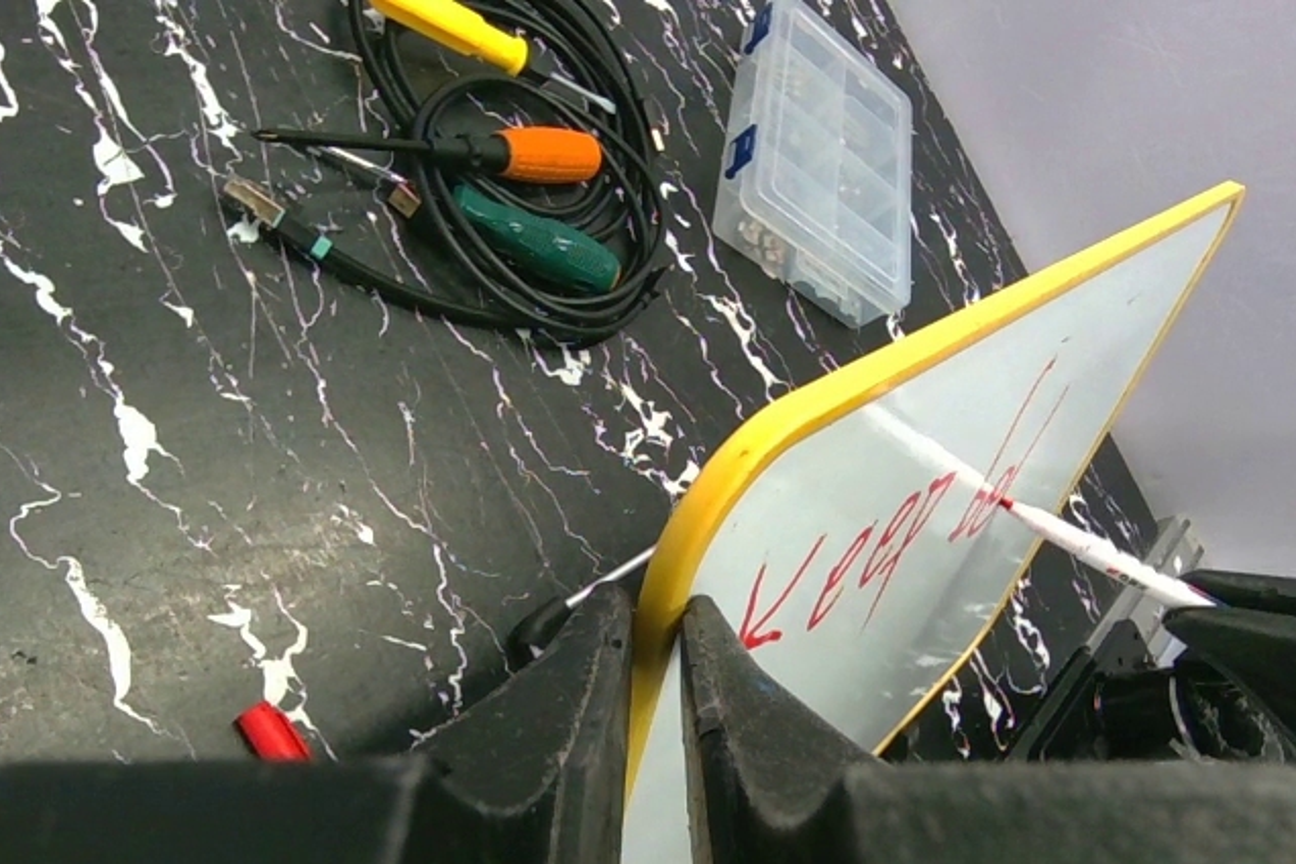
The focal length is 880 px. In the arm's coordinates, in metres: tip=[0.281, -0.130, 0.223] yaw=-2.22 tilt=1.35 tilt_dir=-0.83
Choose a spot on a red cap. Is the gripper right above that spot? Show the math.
Red cap: at (272, 734)
Where the gripper would land: (652, 602)
Error right in the picture ~ -0.006 m
Error up in the picture ~ 0.002 m
Picture right, in the arm's axes = (cos(yaw), sin(yaw)) = (cos(-2.22), sin(-2.22)) = (-0.605, -0.797)
Picture up, in the arm's axes = (-sin(yaw), cos(yaw)) = (0.797, -0.605)
Move = error right * picture right + error up * picture up = -0.006 * (-0.605, -0.797) + 0.002 * (0.797, -0.605) = (0.005, 0.004) m
Goal = tip + move = (0.281, -0.130) + (0.005, 0.004) = (0.286, -0.126) m
Distance to move = sqrt(0.005**2 + 0.004**2) = 0.006 m
Lined up (within 0.02 m)? 0.006 < 0.02, so yes
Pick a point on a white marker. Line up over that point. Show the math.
White marker: at (1176, 596)
Where the gripper would land: (652, 602)
Error right in the picture ~ 0.232 m
Error up in the picture ~ 0.047 m
Picture right, in the arm's axes = (cos(yaw), sin(yaw)) = (cos(-2.22), sin(-2.22)) = (-0.605, -0.797)
Picture up, in the arm's axes = (-sin(yaw), cos(yaw)) = (0.797, -0.605)
Move = error right * picture right + error up * picture up = 0.232 * (-0.605, -0.797) + 0.047 * (0.797, -0.605) = (-0.103, -0.213) m
Goal = tip + move = (0.281, -0.130) + (-0.103, -0.213) = (0.178, -0.343) m
Distance to move = sqrt((-0.103)**2 + (-0.213)**2) = 0.237 m
Already lined up (within 0.02 m)? 0.237 >= 0.02, so no
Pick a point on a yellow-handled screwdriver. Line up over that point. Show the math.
Yellow-handled screwdriver: at (518, 62)
Where the gripper would land: (652, 602)
Error right in the picture ~ 0.049 m, ignoring height (the point only appears left of the landing spot because of the viewpoint)
Error up in the picture ~ 0.334 m
Picture right, in the arm's axes = (cos(yaw), sin(yaw)) = (cos(-2.22), sin(-2.22)) = (-0.605, -0.797)
Picture up, in the arm's axes = (-sin(yaw), cos(yaw)) = (0.797, -0.605)
Move = error right * picture right + error up * picture up = 0.049 * (-0.605, -0.797) + 0.334 * (0.797, -0.605) = (0.237, -0.241) m
Goal = tip + move = (0.281, -0.130) + (0.237, -0.241) = (0.518, -0.371) m
Distance to move = sqrt(0.237**2 + (-0.241)**2) = 0.338 m
Already lined up (within 0.02 m)? 0.338 >= 0.02, so no
